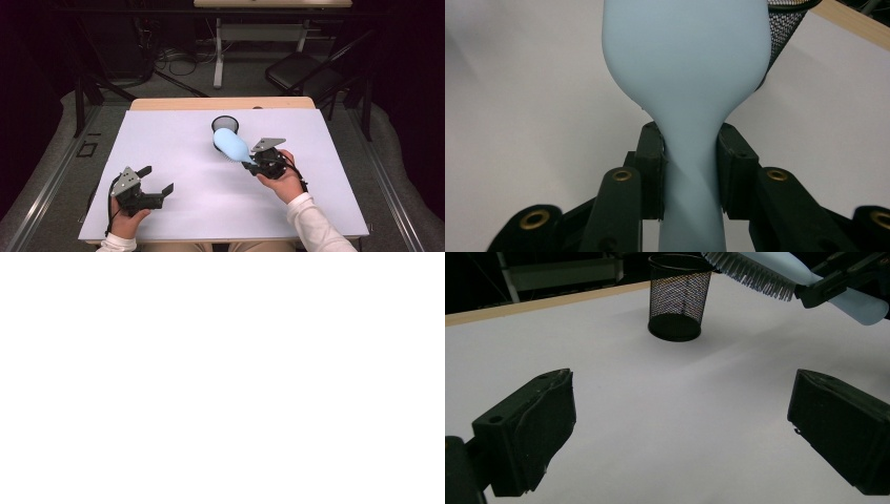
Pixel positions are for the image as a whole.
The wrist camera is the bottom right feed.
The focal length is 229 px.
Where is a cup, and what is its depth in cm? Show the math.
Pixel: (679, 296)
Endpoints: (650, 297), (705, 297)
Size in the image = 705 - 650 = 55 px
Actual size ≈ 7.6 cm
Distance from the camera = focal length * actual size / size in the image = 229 * 7.6 / 55 = 31.6 cm
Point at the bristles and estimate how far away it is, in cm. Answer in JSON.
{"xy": [751, 276], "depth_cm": 22.5}
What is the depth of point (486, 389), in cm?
23.0
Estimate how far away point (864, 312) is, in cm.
25.1
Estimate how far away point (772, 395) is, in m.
0.26
